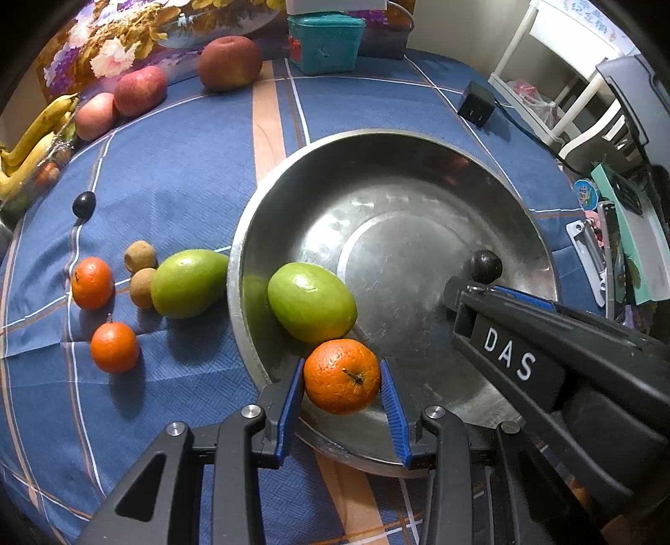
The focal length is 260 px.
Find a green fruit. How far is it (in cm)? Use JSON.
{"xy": [313, 303], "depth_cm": 12.3}
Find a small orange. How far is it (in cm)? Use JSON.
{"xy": [343, 375], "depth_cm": 10.3}
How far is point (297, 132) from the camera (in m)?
0.189
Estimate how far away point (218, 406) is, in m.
0.134
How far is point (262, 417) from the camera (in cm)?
7.3
